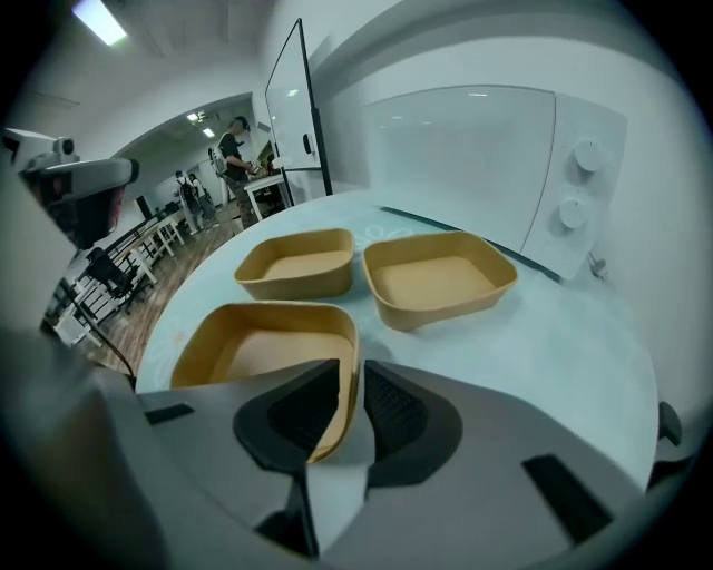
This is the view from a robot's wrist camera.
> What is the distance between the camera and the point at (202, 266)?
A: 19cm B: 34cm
B
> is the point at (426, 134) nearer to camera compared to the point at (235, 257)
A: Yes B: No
A
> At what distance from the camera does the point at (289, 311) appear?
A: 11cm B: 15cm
B
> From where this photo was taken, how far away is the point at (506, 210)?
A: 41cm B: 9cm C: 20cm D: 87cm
C
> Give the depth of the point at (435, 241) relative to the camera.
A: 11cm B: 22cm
B
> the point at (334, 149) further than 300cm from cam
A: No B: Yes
A
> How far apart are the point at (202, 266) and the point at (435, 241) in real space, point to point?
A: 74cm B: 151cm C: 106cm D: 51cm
D
